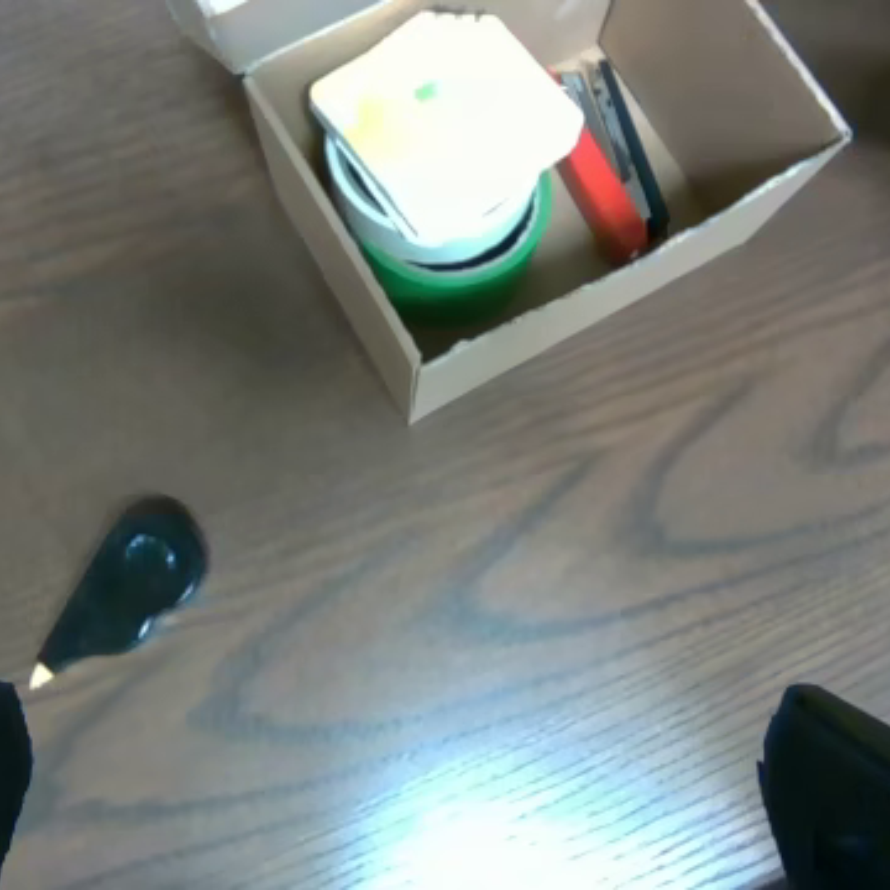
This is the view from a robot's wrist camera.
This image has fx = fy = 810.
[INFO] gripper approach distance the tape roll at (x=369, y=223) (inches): 9.8
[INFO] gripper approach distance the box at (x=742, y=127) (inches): 11.9
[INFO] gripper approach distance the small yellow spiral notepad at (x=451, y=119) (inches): 10.2
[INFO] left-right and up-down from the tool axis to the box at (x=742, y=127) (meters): 0.154 right, 0.044 up
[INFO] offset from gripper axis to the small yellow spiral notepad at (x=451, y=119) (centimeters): 2.4 right, 5.0 up
